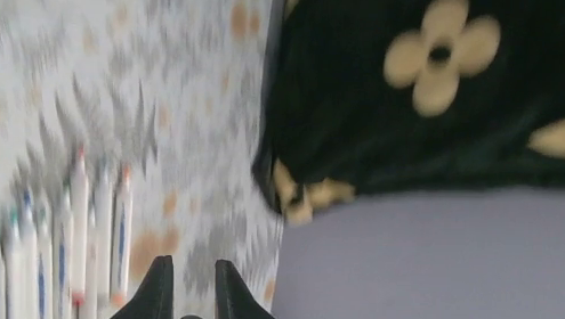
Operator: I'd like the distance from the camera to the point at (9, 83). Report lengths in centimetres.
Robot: 26.2 centimetres
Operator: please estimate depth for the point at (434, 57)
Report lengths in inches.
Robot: 21.3 inches
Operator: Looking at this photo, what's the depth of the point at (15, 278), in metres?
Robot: 0.268 metres
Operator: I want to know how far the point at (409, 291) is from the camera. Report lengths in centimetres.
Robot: 76.2 centimetres
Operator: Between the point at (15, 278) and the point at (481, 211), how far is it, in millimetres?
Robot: 629 millimetres
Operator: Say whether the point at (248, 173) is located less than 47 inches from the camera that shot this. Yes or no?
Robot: Yes
